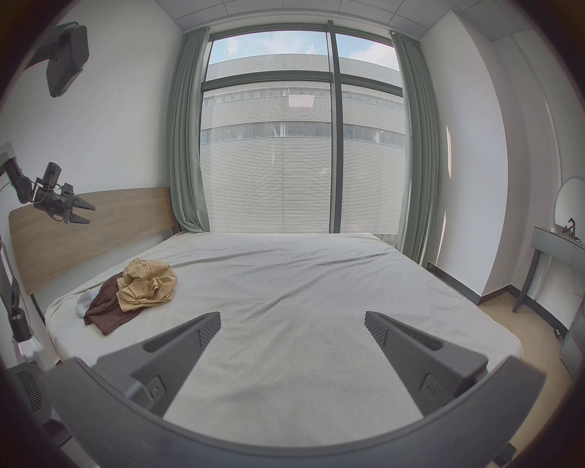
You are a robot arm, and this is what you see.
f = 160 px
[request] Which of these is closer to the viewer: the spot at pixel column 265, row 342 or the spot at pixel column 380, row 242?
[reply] The spot at pixel column 265, row 342
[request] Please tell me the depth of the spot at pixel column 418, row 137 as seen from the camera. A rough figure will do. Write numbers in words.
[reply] One hundred fourteen centimetres
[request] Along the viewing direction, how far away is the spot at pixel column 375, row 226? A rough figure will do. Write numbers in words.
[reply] One hundred forty-nine centimetres
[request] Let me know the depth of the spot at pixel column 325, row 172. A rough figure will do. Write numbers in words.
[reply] One hundred fifty centimetres
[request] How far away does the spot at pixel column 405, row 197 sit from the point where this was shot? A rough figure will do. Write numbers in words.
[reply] One hundred thirty-three centimetres
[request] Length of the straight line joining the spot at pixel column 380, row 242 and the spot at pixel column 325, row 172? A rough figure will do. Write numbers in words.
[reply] Eighty-four centimetres
